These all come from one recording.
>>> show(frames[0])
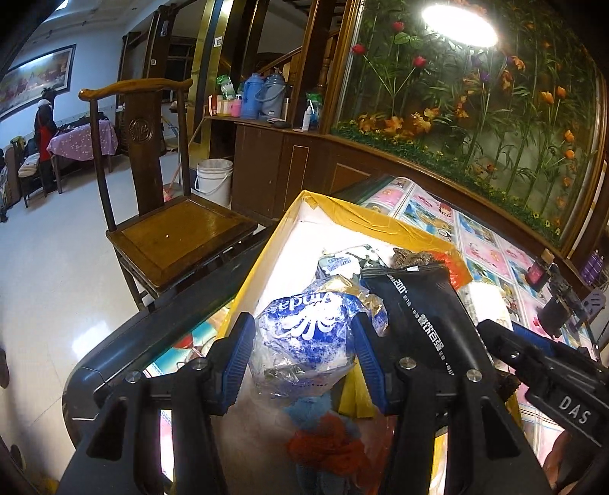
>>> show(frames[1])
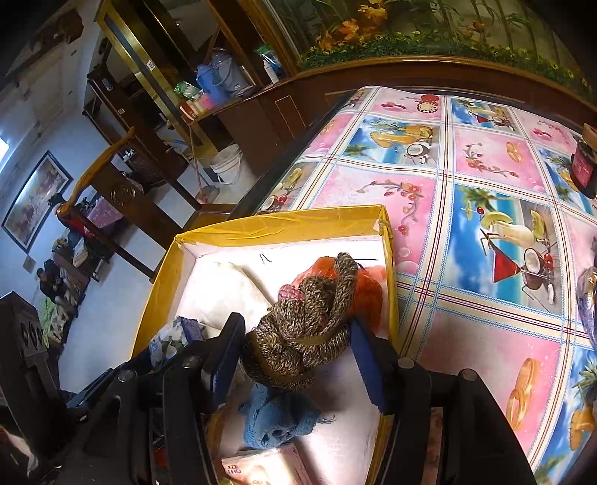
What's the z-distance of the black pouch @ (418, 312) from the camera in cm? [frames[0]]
12.5 cm
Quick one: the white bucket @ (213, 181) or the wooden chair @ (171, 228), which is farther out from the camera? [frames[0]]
the white bucket
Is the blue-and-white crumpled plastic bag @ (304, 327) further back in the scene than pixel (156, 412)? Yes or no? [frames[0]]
yes
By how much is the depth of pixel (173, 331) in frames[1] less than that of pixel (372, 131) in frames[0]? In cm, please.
108.2 cm
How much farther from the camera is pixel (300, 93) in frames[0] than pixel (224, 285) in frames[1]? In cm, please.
108.5 cm
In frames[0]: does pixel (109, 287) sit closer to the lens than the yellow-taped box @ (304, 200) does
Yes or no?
no
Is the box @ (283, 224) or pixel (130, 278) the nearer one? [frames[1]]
the box @ (283, 224)
